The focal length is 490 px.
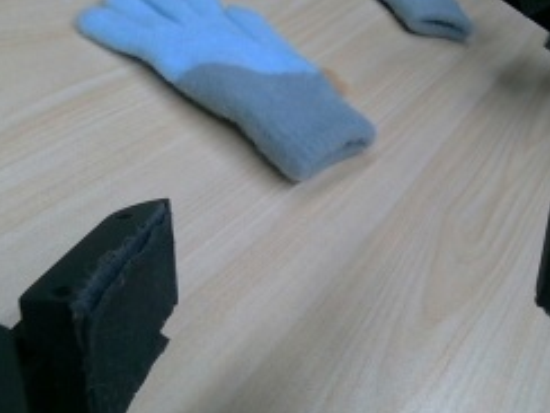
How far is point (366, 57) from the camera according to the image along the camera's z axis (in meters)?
0.274

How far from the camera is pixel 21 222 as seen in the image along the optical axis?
150 millimetres

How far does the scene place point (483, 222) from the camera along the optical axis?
8.51 inches

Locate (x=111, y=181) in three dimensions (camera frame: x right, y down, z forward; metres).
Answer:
(-0.054, -0.008, 0.168)

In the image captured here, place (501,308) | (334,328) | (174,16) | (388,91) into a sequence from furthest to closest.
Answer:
(388,91)
(174,16)
(501,308)
(334,328)

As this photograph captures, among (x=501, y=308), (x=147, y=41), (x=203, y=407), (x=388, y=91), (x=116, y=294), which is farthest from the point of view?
(x=388, y=91)

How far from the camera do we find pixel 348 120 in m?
0.206

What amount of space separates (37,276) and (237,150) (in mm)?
86

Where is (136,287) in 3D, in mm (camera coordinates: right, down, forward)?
(-22, 13, 79)

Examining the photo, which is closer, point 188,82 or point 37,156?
point 37,156

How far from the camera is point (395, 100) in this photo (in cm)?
25.6

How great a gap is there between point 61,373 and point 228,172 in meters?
0.127

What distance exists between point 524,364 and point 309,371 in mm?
85

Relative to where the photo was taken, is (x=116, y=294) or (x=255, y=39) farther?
(x=255, y=39)

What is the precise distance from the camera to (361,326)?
16.3 centimetres

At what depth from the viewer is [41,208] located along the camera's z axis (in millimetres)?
155

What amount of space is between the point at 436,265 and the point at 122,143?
12.8 centimetres

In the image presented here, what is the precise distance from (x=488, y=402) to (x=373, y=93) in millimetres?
158

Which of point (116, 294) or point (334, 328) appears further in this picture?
point (334, 328)

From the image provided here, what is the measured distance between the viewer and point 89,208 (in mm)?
160

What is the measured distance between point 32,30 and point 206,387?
6.23 inches

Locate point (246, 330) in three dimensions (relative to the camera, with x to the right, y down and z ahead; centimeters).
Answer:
(-0.8, 3.7, 15.0)

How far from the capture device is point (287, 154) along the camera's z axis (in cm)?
18.2
